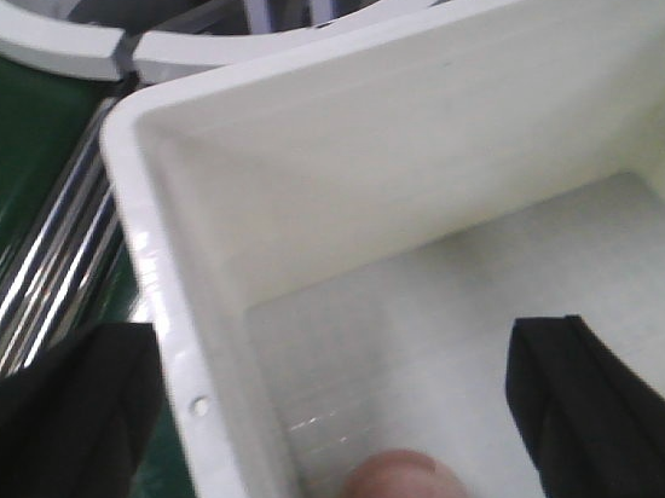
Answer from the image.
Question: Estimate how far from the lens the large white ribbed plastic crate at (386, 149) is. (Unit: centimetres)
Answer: 32.8 cm

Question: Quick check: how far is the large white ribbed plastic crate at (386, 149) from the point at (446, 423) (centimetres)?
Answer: 18.6 cm

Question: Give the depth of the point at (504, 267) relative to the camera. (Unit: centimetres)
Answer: 44.6 cm

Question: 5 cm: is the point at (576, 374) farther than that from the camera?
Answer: yep

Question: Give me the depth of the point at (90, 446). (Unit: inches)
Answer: 3.4 in

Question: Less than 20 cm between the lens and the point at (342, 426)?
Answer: nope

